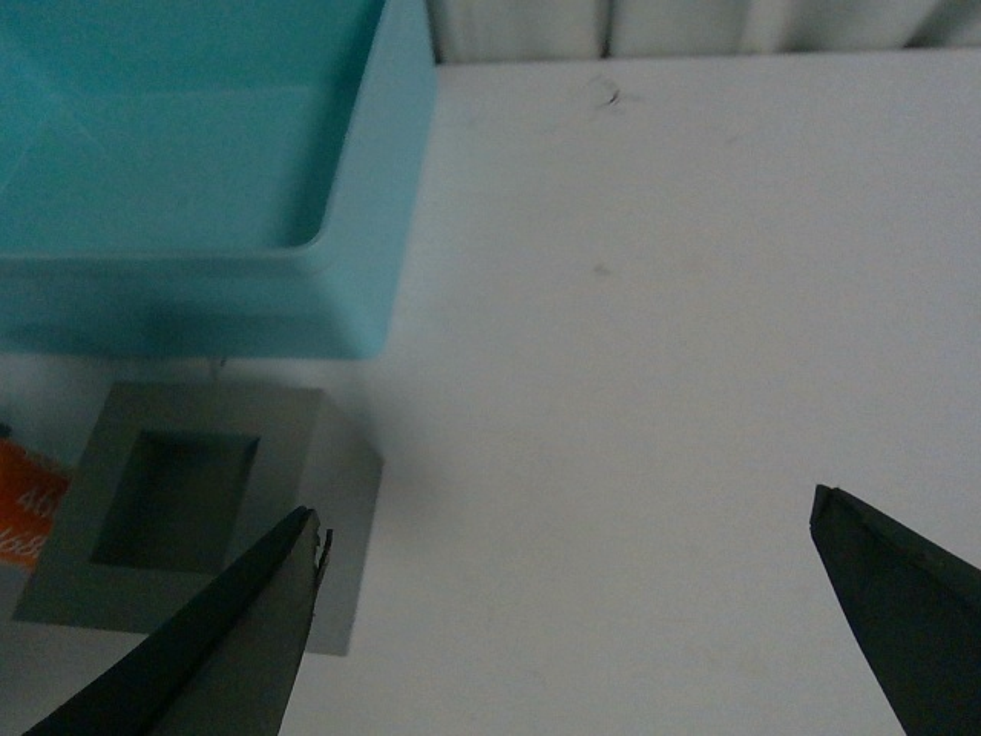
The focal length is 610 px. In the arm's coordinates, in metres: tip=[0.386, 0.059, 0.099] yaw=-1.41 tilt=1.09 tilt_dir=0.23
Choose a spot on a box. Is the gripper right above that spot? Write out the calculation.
Box: pixel (212, 160)
Where the gripper would land: (559, 657)
Gap right in the picture ~ -0.219 m
Gap up in the picture ~ 0.305 m
Picture right, in the arm's axes = (cos(yaw), sin(yaw)) = (cos(-1.41), sin(-1.41)) = (0.160, -0.987)
Picture up, in the arm's axes = (-sin(yaw), cos(yaw)) = (0.987, 0.160)
Move = gap right * picture right + gap up * picture up = -0.219 * (0.160, -0.987) + 0.305 * (0.987, 0.160) = (0.266, 0.265) m
Target = tip + move = (0.386, 0.059) + (0.266, 0.265) = (0.652, 0.324) m
Length of the move = sqrt(0.266**2 + 0.265**2) = 0.375 m
Lined up (within 0.02 m)? 0.375 >= 0.02, so no
